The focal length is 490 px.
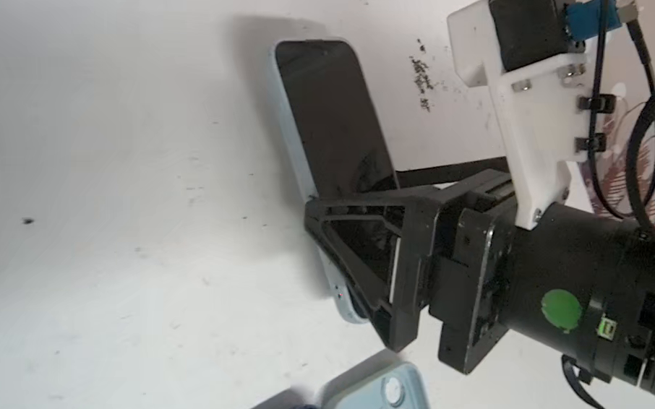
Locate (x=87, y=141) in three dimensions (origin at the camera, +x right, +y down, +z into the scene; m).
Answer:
(-0.105, -0.026, 0.219)

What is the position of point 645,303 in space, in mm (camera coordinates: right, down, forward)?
(113, 33, 170)

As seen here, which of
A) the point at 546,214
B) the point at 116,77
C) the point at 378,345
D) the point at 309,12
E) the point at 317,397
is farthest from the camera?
the point at 309,12

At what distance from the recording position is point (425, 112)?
1.312ft

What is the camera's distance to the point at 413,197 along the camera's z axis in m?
0.191

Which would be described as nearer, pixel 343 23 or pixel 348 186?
pixel 348 186

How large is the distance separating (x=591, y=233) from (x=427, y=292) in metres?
0.068

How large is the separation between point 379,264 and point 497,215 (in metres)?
0.063

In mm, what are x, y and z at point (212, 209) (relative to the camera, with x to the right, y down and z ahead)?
(-58, 2, 250)

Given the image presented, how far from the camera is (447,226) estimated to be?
193mm

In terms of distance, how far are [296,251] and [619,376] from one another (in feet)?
0.535

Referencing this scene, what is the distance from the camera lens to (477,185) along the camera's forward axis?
0.685ft

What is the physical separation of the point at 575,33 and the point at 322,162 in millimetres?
131

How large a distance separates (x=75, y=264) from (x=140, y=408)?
0.061 metres

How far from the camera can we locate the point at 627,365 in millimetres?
174

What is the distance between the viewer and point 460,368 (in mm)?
196

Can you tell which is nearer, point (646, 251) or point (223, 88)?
point (646, 251)

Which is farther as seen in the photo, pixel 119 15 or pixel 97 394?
pixel 119 15

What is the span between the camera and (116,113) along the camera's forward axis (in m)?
0.230

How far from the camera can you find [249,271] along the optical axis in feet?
0.838

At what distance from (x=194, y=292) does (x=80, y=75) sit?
0.106 m

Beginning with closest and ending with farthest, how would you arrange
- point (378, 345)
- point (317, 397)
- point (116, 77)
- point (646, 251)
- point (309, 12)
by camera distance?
point (646, 251) → point (116, 77) → point (317, 397) → point (378, 345) → point (309, 12)

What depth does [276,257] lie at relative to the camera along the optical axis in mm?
267
